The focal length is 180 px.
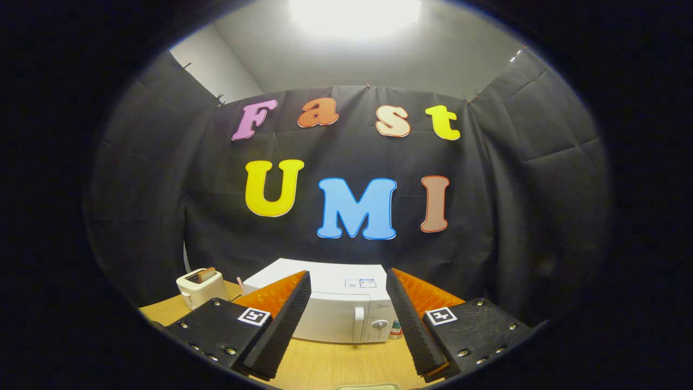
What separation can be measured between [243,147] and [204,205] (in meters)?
0.407

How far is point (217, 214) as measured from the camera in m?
0.690

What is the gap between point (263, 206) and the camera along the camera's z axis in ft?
2.325

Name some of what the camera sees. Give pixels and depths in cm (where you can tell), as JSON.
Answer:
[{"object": "round dial", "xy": [380, 325], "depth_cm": 33.3}, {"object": "small cream toaster", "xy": [200, 287]}, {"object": "wooden table", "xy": [324, 363]}, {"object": "vertical white handle", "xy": [358, 324], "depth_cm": 33.8}, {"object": "white microwave", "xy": [335, 309], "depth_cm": 34.6}]

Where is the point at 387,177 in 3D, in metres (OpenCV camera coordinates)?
(0.150, -0.116, 0.725)

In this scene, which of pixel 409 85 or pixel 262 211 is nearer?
pixel 262 211

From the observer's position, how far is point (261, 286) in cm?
35.1

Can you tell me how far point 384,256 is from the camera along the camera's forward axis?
0.692 metres

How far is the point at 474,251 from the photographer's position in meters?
0.676

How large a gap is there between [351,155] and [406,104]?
49.5 centimetres

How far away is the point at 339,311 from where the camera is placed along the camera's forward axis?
13.62 inches

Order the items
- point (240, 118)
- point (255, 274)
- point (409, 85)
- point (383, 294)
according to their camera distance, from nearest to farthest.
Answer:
point (383, 294) < point (255, 274) < point (240, 118) < point (409, 85)

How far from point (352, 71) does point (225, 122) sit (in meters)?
1.880

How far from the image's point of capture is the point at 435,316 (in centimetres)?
6.5

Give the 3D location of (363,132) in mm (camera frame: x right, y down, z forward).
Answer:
(56, -368, 766)

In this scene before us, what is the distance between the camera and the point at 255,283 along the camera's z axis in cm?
36.1

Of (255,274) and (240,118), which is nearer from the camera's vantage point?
(255,274)

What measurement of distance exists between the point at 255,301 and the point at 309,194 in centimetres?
66.0
